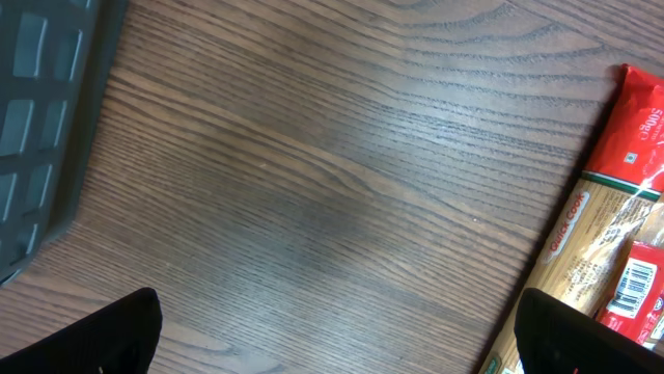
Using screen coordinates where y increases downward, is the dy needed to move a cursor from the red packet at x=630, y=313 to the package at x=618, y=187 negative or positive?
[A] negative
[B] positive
A
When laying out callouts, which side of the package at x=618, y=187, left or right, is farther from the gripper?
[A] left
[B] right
B
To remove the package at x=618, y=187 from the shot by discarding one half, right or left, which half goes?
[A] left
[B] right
B
